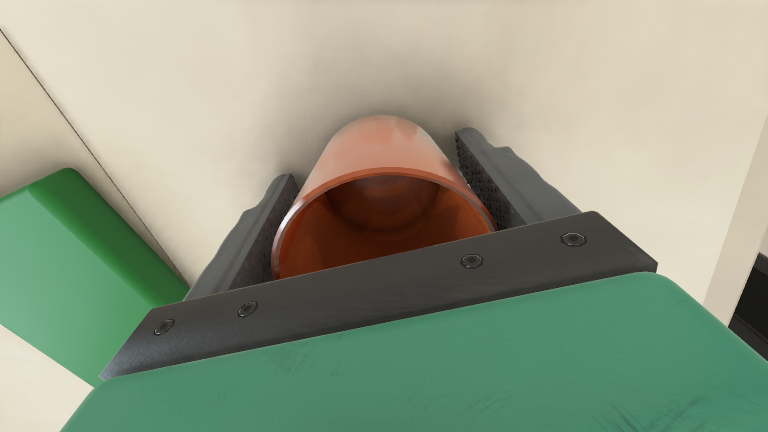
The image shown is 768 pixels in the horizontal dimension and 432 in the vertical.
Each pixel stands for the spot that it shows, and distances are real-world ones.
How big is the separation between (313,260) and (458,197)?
7.1 cm

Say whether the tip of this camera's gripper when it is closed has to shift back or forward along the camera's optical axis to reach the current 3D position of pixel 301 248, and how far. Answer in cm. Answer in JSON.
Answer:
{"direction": "back", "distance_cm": 4.6}

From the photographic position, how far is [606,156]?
18.7 cm

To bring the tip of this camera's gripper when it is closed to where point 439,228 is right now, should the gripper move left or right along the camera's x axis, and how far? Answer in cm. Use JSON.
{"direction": "right", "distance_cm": 3.3}

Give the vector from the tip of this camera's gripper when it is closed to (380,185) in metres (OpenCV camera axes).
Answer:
(0.002, 0.008, -0.002)

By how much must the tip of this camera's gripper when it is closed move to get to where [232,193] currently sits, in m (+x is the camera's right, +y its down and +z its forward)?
(-0.084, 0.012, 0.008)

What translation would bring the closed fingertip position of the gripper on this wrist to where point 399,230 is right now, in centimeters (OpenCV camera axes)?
(1.3, 3.3, 1.2)

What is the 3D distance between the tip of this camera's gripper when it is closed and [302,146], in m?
0.043

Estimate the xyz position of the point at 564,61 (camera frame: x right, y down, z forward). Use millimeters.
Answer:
(89, -76, 161)

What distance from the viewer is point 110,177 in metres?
0.184

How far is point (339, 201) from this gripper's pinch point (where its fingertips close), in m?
0.027

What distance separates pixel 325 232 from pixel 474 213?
7.8 centimetres

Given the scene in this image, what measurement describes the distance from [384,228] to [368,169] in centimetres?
10.4

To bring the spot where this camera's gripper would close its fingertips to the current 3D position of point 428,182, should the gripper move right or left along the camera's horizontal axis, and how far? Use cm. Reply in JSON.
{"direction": "right", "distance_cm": 2.9}

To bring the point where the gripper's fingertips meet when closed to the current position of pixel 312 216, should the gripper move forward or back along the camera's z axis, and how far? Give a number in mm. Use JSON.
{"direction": "back", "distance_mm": 27}

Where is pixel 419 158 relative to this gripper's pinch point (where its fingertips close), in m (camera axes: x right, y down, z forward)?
(0.016, 0.006, -0.077)

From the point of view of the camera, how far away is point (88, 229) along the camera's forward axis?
17.3 centimetres

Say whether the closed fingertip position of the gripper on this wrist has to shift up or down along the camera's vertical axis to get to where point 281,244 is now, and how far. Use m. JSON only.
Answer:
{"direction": "down", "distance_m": 0.034}

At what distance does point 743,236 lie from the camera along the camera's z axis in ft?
0.720

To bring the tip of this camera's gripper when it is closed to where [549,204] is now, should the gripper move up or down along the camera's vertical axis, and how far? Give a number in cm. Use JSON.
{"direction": "down", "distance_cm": 2.1}
